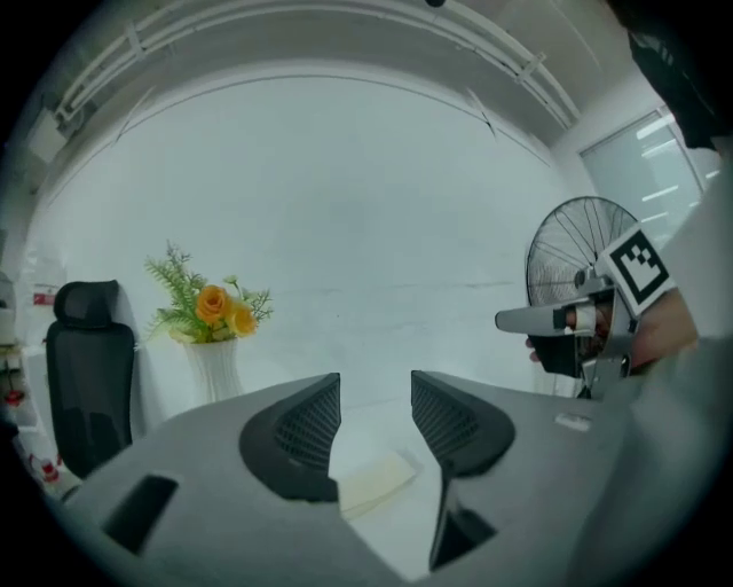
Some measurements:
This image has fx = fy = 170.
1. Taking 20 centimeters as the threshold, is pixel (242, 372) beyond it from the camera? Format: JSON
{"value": true}
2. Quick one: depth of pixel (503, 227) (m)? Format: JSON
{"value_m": 0.611}
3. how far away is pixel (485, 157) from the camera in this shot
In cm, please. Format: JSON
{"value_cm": 65.5}
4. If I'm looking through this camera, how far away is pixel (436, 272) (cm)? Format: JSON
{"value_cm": 50.4}
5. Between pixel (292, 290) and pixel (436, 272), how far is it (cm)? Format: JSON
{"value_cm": 41.2}
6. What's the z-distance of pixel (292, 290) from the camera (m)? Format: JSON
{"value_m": 0.408}
